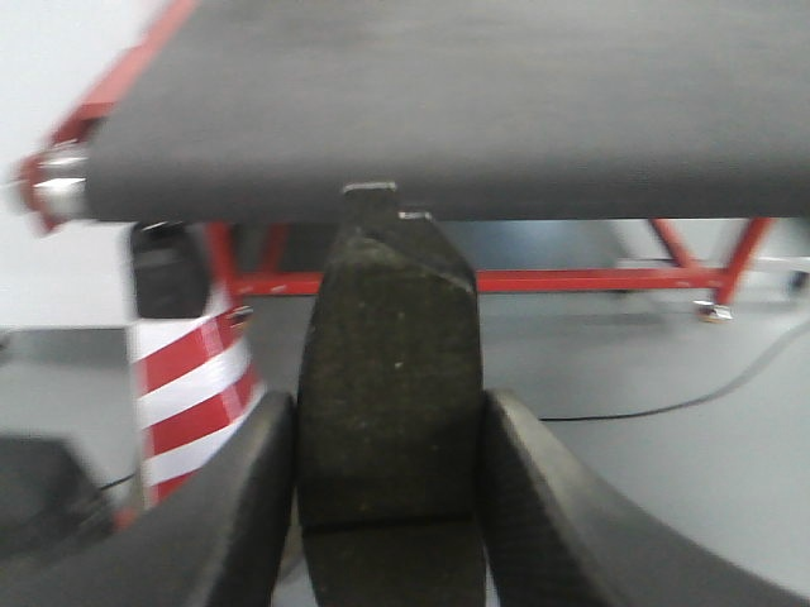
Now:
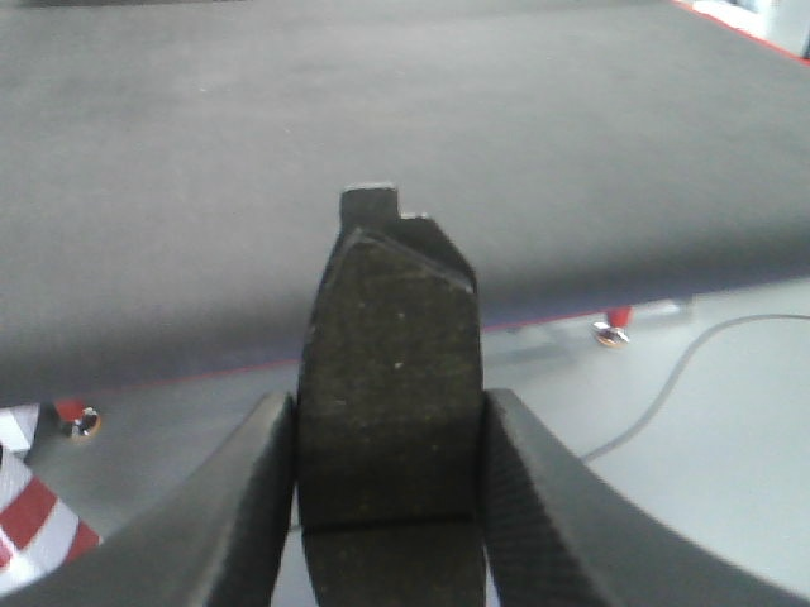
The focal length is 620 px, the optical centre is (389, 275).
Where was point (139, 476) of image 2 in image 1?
[280, 363]
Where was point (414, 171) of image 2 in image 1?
[560, 98]
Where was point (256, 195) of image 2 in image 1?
[437, 103]
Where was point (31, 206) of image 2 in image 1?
[278, 96]
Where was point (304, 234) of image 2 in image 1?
[473, 130]
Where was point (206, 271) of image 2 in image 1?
[404, 145]
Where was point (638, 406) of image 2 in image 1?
[730, 376]
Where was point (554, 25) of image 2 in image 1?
[694, 3]
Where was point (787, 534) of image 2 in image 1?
out of view
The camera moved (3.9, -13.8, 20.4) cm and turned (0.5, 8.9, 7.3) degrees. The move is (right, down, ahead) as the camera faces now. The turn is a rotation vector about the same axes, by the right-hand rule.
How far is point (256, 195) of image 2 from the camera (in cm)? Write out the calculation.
Same point in image 1: (437, 103)
Lens distortion: small
Corrected for the turn = (437, 103) rotated by (-0.5, -8.9, -7.3) degrees = (319, 110)
Shift in y = 110 - 195 = -85 px
Pixels from centre = 110 - 275 = -165 px
Depth = (focal length * move down - pixels from centre * move ahead) / shift = (620 * (-13.8) - (-165) * 20.4) / (-85) = (-8556 - (-3366)) / (-85) = -5190 / (-85) = 61.1 cm
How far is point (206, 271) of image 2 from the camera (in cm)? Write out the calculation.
Same point in image 1: (404, 145)
Lens distortion: small
Corrected for the turn = (404, 145) rotated by (-0.5, -8.9, -7.3) degrees = (291, 155)
Shift in y = 155 - 271 = -116 px
Pixels from centre = 155 - 275 = -120 px
Depth = (focal length * move down - pixels from centre * move ahead) / shift = (620 * (-13.8) - (-120) * 20.4) / (-116) = (-8556 - (-2448)) / (-116) = -6108 / (-116) = 52.7 cm
